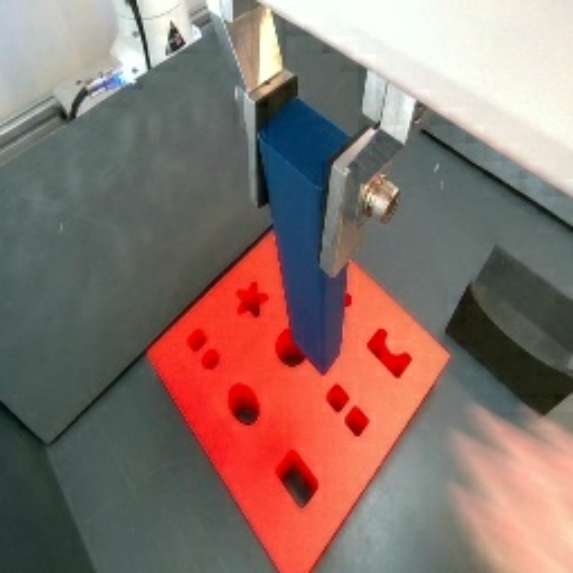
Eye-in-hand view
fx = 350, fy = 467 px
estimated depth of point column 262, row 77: 0.14 m
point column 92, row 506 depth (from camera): 0.36 m
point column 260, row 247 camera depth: 0.43 m
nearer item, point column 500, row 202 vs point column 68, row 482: point column 68, row 482
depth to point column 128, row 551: 0.34 m
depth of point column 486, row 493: 0.35 m
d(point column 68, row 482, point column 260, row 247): 0.29 m
